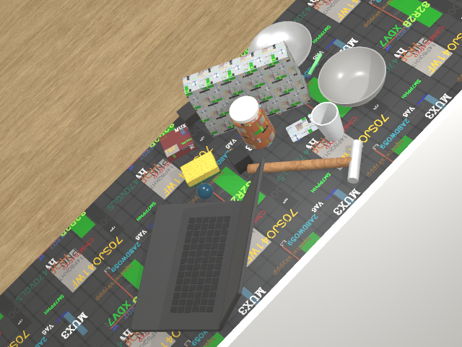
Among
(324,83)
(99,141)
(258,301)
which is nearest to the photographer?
(258,301)

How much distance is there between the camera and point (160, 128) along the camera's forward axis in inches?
168.64

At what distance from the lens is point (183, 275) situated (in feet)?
10.278

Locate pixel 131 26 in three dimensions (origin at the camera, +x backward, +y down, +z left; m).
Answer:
(-4.593, -0.525, 0.355)

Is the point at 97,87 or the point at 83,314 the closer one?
the point at 83,314

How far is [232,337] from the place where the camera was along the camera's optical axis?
2.735 meters

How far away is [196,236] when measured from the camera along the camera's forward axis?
10.440ft

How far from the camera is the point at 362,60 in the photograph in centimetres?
327.4

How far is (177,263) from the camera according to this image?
10.366 ft

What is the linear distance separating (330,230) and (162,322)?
20.98 inches

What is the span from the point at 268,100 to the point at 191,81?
0.680ft

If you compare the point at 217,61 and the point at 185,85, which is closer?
the point at 185,85

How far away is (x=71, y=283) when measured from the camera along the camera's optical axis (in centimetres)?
325.8

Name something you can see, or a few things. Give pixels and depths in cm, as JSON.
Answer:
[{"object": "hammer", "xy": [319, 163], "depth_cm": 315.3}, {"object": "box", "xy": [247, 78], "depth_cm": 318.8}]

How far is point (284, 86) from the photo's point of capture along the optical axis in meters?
3.233

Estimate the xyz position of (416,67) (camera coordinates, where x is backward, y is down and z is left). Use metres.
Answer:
(-3.236, -0.266, -0.468)

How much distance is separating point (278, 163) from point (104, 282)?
529 millimetres

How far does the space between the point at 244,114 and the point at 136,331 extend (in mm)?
593
